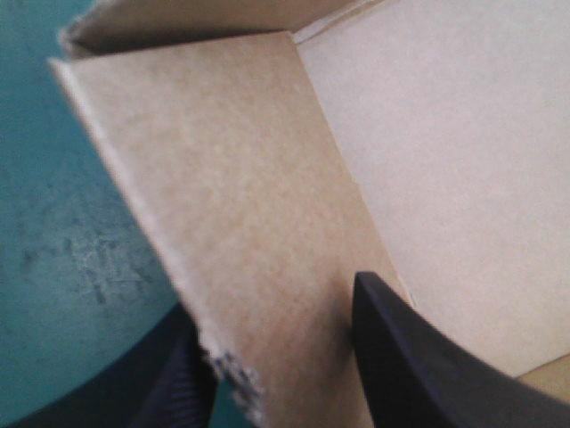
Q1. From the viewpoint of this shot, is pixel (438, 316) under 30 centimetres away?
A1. yes

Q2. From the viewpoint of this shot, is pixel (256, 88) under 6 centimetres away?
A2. no

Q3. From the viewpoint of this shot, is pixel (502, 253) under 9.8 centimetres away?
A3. no

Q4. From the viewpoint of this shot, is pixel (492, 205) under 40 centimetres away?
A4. yes

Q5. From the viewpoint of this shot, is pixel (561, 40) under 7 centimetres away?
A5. no

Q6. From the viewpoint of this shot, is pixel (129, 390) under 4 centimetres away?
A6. no

